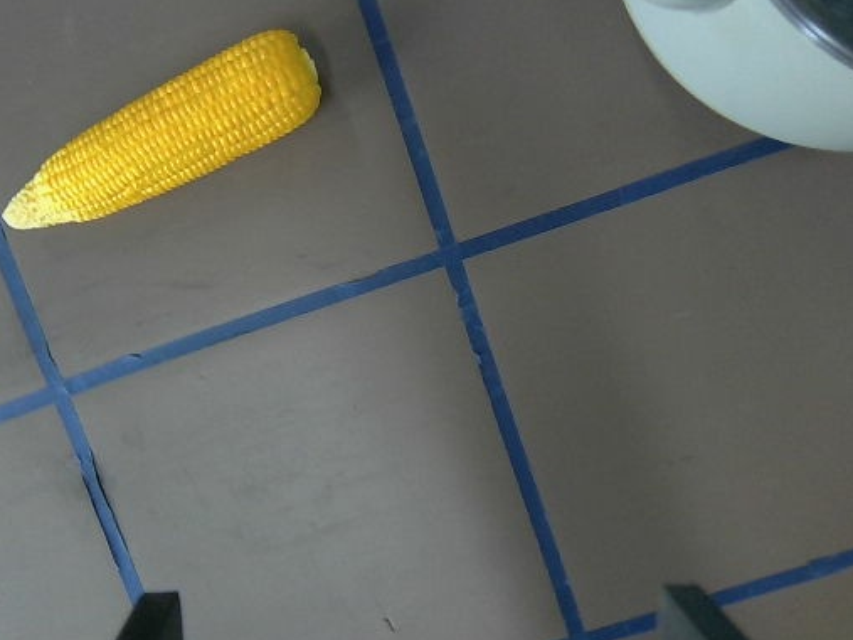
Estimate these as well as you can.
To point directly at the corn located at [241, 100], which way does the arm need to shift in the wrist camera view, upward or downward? Up.
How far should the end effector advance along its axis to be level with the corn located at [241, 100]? Roughly 240 millimeters.
